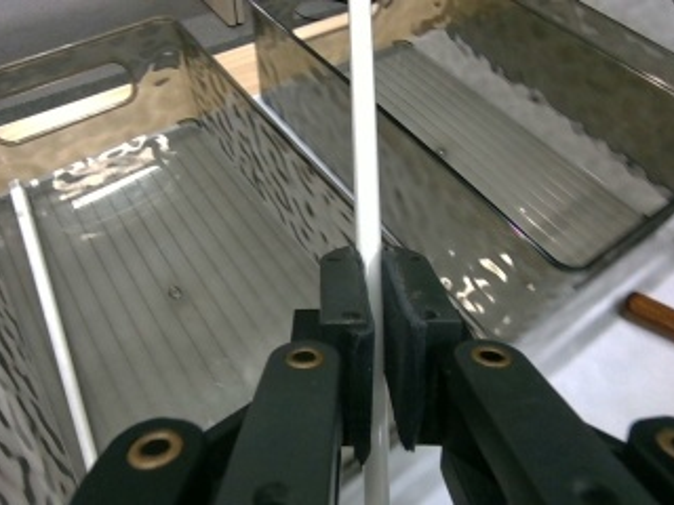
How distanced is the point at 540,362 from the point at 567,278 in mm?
74

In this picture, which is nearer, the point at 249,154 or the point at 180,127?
the point at 249,154

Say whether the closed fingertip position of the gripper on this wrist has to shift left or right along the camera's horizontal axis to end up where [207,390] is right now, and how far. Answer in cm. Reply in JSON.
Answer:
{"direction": "left", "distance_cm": 7.1}

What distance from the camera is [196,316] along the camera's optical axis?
0.239m

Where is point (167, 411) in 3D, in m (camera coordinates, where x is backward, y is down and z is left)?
(-0.211, 0.074, 0.079)

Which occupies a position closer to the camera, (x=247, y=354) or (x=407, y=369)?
(x=407, y=369)

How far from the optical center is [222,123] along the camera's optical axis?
282 mm

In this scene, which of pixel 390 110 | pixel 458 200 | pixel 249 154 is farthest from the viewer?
pixel 390 110

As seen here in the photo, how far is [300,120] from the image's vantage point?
310 millimetres

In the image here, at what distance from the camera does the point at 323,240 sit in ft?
0.775

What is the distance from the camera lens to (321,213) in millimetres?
221

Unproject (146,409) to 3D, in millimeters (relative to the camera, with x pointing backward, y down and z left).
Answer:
(-211, 73, 89)

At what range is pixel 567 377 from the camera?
23.3 centimetres

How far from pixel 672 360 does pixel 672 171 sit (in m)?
0.110

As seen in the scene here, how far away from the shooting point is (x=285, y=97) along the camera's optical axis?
31.4 centimetres

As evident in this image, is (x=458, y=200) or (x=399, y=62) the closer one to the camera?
(x=458, y=200)

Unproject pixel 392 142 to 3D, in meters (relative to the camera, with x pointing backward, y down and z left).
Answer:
(-0.233, -0.056, -0.028)

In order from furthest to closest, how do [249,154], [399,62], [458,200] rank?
[399,62] > [249,154] > [458,200]

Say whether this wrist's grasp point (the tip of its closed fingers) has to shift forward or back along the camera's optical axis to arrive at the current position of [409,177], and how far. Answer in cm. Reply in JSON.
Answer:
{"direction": "forward", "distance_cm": 12.1}

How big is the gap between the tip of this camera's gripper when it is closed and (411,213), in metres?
0.142

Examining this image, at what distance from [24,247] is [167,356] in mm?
115

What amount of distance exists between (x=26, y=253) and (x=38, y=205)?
3.7 cm

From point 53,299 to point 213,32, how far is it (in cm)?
160.3

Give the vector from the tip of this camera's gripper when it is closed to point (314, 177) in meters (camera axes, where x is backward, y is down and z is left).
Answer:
(-0.094, -0.040, 0.019)

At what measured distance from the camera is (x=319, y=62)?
0.256 metres

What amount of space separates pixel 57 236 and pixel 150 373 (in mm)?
109

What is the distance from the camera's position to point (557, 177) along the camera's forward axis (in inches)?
12.36
